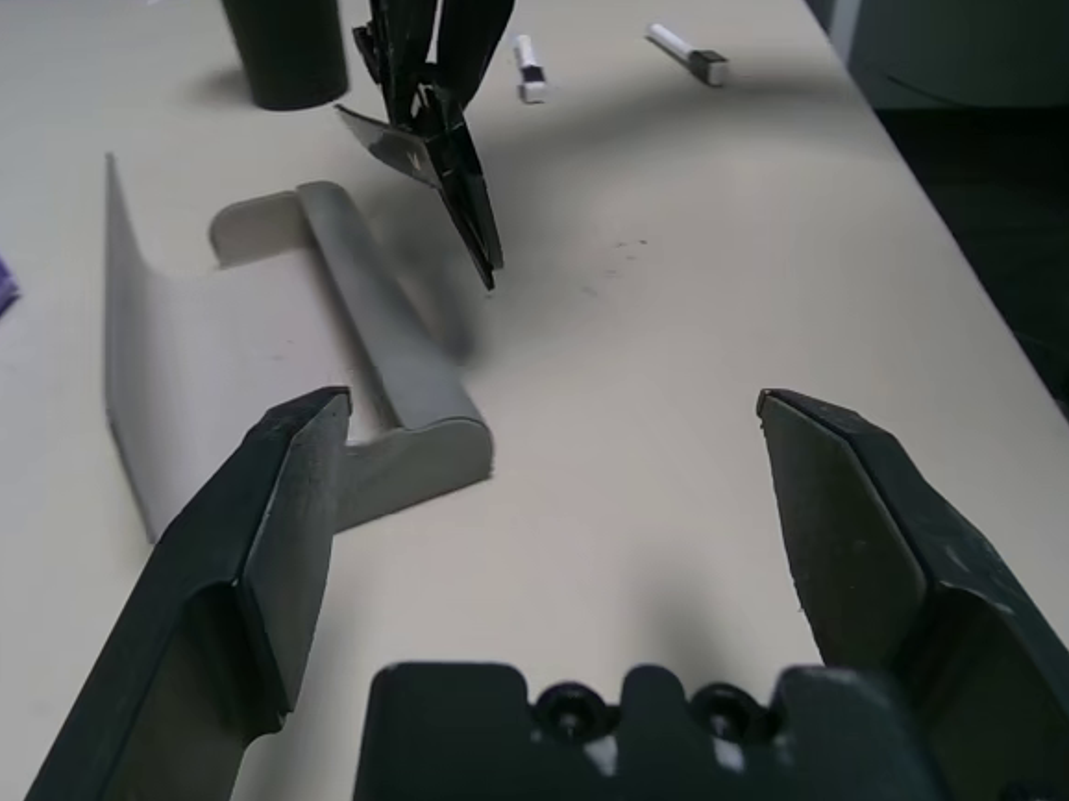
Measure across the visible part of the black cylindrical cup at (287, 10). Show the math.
Physical size ≈ 6.3 cm
Edge pixels: (227, 18), (338, 4)
Size in pixels = sqrt((338 - 227)^2 + (18 - 4)^2) = 112 px
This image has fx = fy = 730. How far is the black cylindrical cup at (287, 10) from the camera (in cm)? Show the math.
Distance from the camera = focal length * physical size / size in pixels = 730 * 6.3 / 112 = 41.1 cm
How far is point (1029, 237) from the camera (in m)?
1.630
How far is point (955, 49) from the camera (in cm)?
198.6
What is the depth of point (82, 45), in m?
0.607
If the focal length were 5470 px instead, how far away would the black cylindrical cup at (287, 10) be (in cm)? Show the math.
Distance from the camera = focal length * physical size / size in pixels = 5470 * 6.3 / 112 = 307.7 cm
